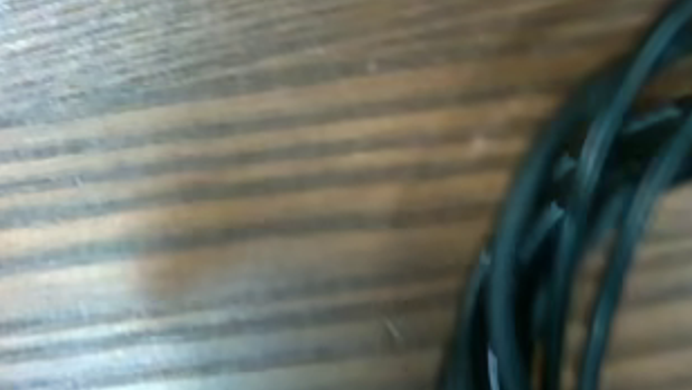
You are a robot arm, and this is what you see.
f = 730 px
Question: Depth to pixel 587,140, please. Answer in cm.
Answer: I'd estimate 9.8 cm.

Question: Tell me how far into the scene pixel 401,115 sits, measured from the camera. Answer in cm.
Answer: Pixel 401,115 sits about 10.6 cm away.

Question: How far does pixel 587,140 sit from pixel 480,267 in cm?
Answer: Approximately 2.6 cm.

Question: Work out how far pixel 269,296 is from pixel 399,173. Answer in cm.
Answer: Close to 2.9 cm.

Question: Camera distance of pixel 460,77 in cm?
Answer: Depth: 10.4 cm.

